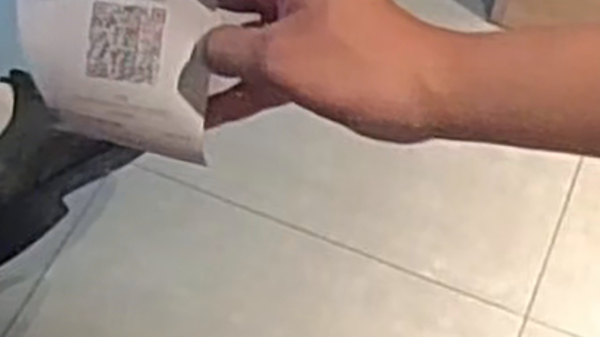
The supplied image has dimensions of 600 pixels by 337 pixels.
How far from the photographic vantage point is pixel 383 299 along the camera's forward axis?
1.480 meters

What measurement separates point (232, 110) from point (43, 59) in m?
0.095

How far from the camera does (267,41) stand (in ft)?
1.486

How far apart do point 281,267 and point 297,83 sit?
1.056 m

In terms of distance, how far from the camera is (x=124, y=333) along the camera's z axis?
140.7 cm

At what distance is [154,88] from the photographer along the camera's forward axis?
50.8 centimetres

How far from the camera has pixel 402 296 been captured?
4.863ft

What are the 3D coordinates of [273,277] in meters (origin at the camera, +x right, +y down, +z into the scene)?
(-0.035, 0.148, 1.486)

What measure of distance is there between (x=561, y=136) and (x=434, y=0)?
1403mm

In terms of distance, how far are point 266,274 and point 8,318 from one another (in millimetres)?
341

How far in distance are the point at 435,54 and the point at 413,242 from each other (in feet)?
3.571

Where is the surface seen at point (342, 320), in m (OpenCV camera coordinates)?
(0.057, 0.202, 1.458)

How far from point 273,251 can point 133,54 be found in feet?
3.322

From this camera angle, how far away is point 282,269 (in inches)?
58.78

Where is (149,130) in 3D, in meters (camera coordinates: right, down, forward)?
(-0.070, -0.018, 0.515)

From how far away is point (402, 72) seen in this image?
1.463 feet

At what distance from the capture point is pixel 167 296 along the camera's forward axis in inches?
56.95

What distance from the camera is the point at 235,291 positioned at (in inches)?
57.87
